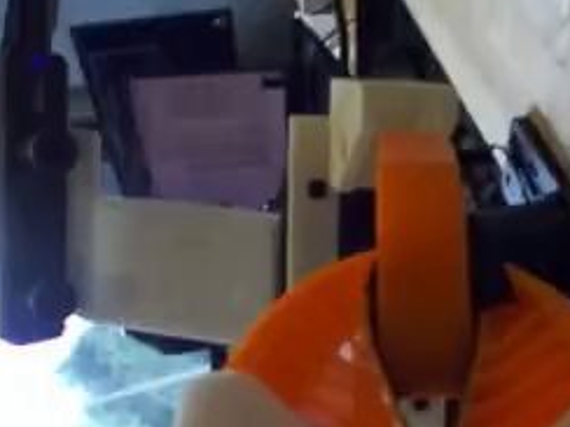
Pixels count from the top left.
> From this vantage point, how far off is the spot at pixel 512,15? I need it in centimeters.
Approx. 59.2 centimeters.
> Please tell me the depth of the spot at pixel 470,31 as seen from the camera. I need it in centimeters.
Approx. 68.7 centimeters.
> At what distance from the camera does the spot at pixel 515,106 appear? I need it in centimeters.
Approx. 60.9 centimeters.
